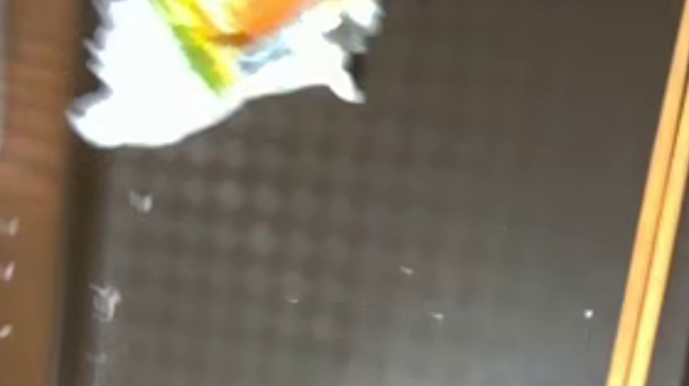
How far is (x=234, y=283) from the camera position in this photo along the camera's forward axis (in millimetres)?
371

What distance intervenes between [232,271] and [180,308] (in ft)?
0.105

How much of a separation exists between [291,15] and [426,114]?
0.065m

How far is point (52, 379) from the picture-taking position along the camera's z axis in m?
0.417

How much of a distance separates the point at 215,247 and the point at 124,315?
0.194ft

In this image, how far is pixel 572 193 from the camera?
31.1 centimetres

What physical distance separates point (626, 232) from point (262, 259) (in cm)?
16.0

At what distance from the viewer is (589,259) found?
12.09 inches

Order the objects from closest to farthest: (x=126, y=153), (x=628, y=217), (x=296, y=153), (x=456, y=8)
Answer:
(x=628, y=217)
(x=456, y=8)
(x=296, y=153)
(x=126, y=153)

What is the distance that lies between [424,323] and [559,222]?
7.2cm

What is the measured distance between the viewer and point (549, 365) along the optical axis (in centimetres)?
31.3

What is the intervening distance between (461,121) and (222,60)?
9.7 cm

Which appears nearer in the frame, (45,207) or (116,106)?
(116,106)

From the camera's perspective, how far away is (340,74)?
344 millimetres

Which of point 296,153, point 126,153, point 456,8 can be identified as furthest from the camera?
point 126,153

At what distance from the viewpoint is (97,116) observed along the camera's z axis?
14.48 inches

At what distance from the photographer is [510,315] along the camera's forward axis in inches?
12.61

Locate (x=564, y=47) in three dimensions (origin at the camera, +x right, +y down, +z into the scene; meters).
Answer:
(0.088, -0.058, 0.314)

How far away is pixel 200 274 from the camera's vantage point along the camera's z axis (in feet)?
1.242

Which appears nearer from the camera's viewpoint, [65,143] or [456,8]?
[456,8]

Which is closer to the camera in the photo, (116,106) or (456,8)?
(456,8)

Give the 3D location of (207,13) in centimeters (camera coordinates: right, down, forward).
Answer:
(-5.1, -7.0, 33.7)

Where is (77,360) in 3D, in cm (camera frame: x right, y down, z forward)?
(-12.6, 8.2, 41.0)
